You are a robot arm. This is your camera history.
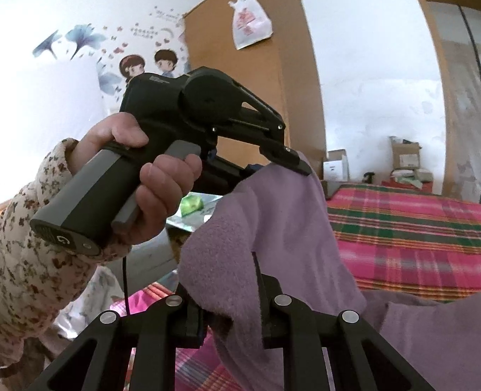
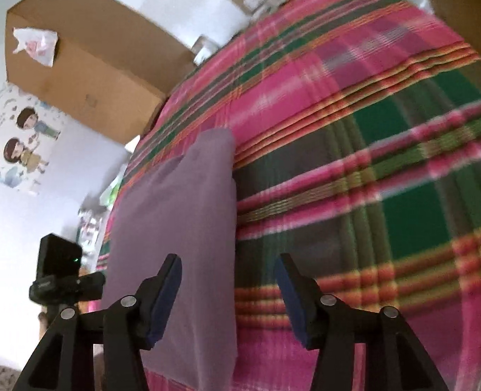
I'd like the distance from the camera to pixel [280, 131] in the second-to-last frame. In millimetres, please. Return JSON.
{"value_mm": 182}

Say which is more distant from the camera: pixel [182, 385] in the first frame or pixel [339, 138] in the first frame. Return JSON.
{"value": "pixel [339, 138] in the first frame"}

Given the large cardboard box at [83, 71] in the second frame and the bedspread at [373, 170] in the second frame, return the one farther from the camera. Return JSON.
{"value": "large cardboard box"}

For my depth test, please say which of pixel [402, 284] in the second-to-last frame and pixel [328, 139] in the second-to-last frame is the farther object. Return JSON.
{"value": "pixel [328, 139] in the second-to-last frame"}

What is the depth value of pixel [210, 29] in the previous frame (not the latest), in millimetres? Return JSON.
{"value_mm": 1238}

